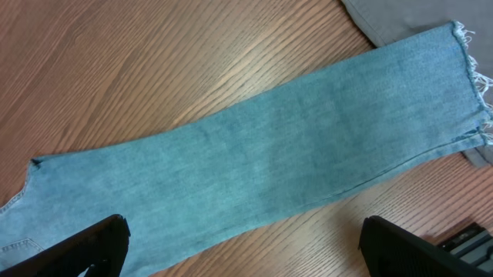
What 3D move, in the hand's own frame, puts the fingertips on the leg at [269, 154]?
Move the gripper 3.4 cm right, 9.8 cm down and 24.2 cm forward.
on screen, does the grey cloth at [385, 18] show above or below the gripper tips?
The grey cloth at [385, 18] appears above the gripper tips in the frame.
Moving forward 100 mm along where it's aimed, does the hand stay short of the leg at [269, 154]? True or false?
true
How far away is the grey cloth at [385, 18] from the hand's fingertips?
It's 31.2 cm.
